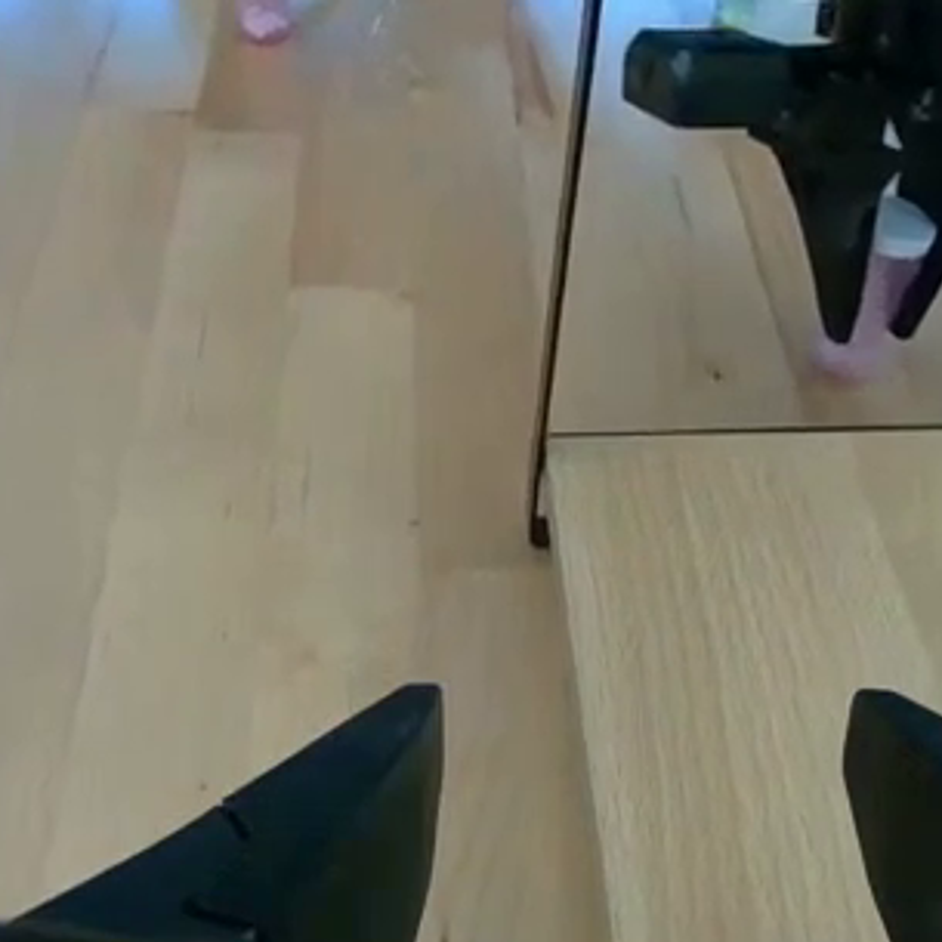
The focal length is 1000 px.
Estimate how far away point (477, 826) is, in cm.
27.1
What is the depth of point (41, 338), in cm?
35.3
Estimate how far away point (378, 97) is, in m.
0.458
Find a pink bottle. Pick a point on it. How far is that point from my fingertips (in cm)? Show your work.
Where the fingertips would meet: at (651, 741), depth: about 11.0 cm
Pink bottle: at (847, 359), depth: about 39.1 cm
Forward = object depth - fingertip depth = 39.1 - 11.0 = 28.1 cm
Right of the fingertips: about 10.3 cm
Down from the fingertips: about -10.0 cm
Straight-line distance = sqrt(forward^2 + right^2 + down^2) = sqrt(28.1^2 + 10.3^2 + (-10.0)^2) = 31.6 cm
